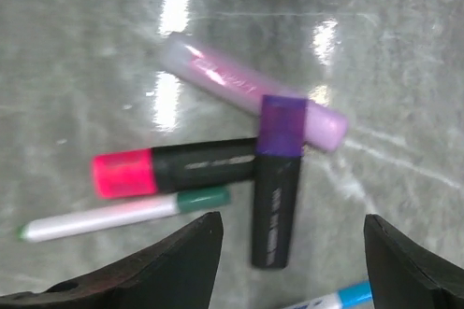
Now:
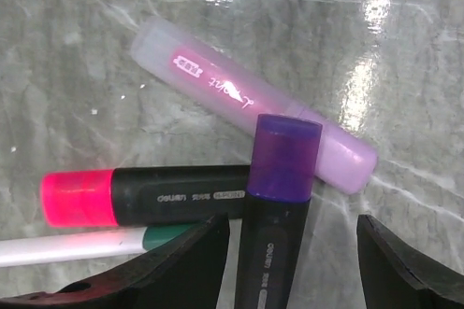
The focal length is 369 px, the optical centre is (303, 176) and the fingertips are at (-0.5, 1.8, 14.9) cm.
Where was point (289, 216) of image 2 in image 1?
[290, 167]
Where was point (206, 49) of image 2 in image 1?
[215, 53]
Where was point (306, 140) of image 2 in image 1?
[297, 109]
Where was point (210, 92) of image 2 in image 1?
[222, 84]
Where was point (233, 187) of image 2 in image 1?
[244, 152]
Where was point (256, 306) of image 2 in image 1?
[267, 245]
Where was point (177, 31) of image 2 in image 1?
[193, 41]
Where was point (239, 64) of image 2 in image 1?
[240, 63]
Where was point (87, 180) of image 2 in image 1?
[130, 158]
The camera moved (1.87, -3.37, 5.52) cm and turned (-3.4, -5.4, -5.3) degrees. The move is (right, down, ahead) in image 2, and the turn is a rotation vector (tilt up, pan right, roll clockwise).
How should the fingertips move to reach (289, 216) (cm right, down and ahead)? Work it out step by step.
In image 1: (290, 167)
Lens distortion: small
Corrected for the turn = (290, 167) rotated by (3.4, 5.4, 5.3) degrees = (327, 145)
Shift in y = 145 − 216 = -71 px
Pixels from centre = 145 − 176 = -31 px
Depth = (focal length × move down − pixels from centre × move ahead) ÷ shift = (369 × (-3.37) − (-31) × 5.52) ÷ (-71) = (-1243.53 − (-171.12)) ÷ (-71) = -1072.41 ÷ (-71) = 15.1 cm
Right of the camera = (x − centre x) × depth ÷ focal length = (289 − 303) × 15.1 ÷ 369 = -0.6 cm
Down from the camera = (y − centre y) × depth ÷ focal length = (216 − 176) × 15.1 ÷ 369 = 1.6 cm
From the fingertips = (right, down, depth) − fingertips = (-0.6, 1.6, 15.1) − (-0.5, 1.8, 14.9) = (-0.1, -0.2, 0.2) cm
Between the fingers? yes
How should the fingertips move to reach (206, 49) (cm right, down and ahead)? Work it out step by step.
In image 1: (215, 53)
Lens distortion: small
Corrected for the turn = (215, 53) rotated by (3.4, 5.4, 5.3) degrees = (262, 24)
Shift in x = 262 − 206 = 56 px
Pixels from centre = 262 − 303 = -41 px
Depth = (focal length × move right − pixels from centre × move ahead) ÷ shift = (369 × 1.87 − (-41) × 5.52) ÷ 56 = (690.03 − (-226.32)) ÷ 56 = 916.35 ÷ 56 = 16.4 cm
Right of the camera = (x − centre x) × depth ÷ focal length = (206 − 303) × 16.4 ÷ 369 = -4.3 cm
Down from the camera = (y − centre y) × depth ÷ focal length = (49 − 176) × 16.4 ÷ 369 = -5.6 cm
From the fingertips = (right, down, depth) − fingertips = (-4.3, -5.6, 16.4) − (-0.5, 1.8, 14.9) = (-3.8, -7.4, 1.5) cm
Between the fingers? no
